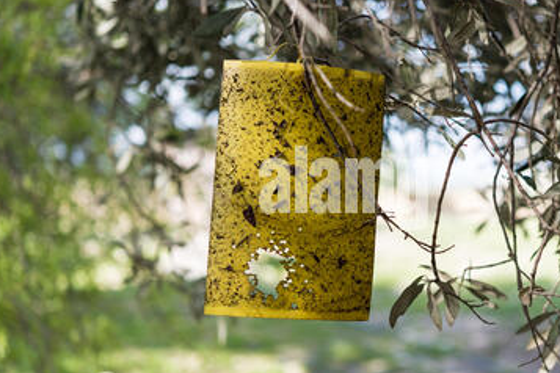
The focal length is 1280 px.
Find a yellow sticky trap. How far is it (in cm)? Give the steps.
Position in the image: (295, 193)
Edge pixels: (286, 315), (301, 65)
Apparent span = √((301 - 286)² + (315 - 65)²) = 250 px
True span ≈ 24.5 cm
Depth = focal length · true span / apparent span = 1280 · 24.5 / 250 = 125.4 cm
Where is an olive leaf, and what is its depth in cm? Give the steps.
Position in the image: (405, 300)
Edge pixels: (389, 322), (422, 276)
Apparent span = √((422 - 389)² + (322 - 276)²) = 57 px
True span ≈ 5.5 cm
Depth = focal length · true span / apparent span = 1280 · 5.5 / 57 = 123.5 cm
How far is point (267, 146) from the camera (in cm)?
124.8
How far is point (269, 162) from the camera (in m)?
1.244
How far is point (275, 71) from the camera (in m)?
1.236
